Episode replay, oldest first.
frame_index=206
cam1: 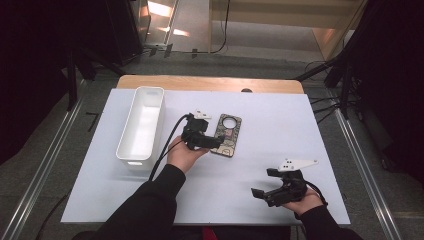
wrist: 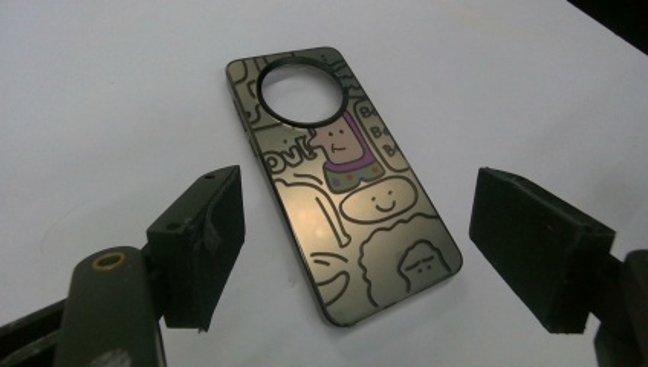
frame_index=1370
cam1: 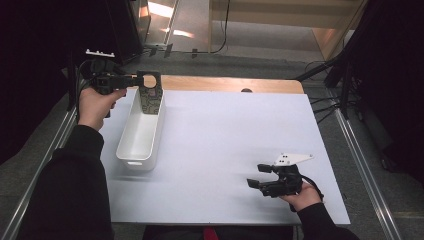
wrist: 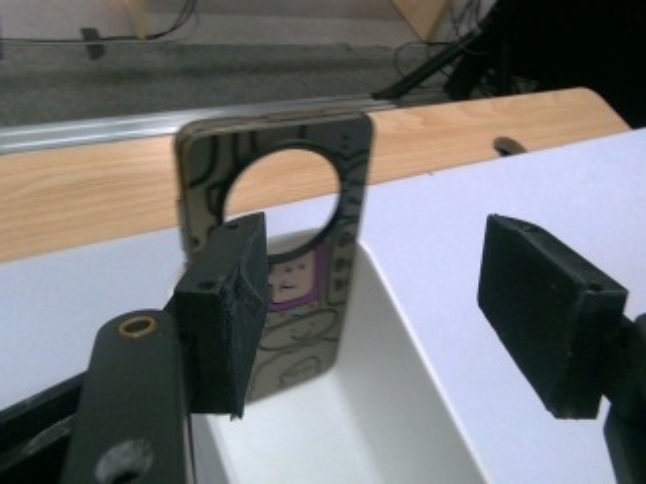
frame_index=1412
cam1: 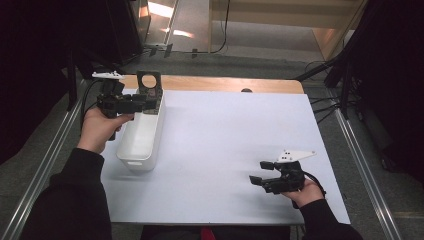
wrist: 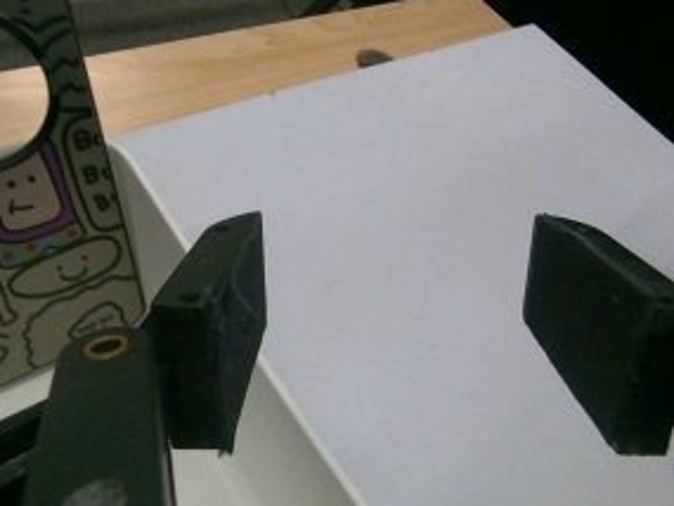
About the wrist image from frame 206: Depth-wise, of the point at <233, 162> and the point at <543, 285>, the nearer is the point at <543, 285>.
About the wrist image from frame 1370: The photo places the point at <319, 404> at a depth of 263 mm.
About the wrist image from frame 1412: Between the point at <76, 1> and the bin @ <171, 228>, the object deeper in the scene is the point at <76, 1>.
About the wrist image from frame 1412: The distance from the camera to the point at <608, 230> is 440 mm.
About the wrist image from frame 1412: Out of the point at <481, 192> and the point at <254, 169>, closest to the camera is the point at <254, 169>.
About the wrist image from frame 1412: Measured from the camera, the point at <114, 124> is 370 mm away.
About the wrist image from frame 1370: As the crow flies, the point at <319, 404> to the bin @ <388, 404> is 55 mm.
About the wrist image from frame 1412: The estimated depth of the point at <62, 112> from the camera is 189 mm.
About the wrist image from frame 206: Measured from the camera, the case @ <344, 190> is 173 mm away.
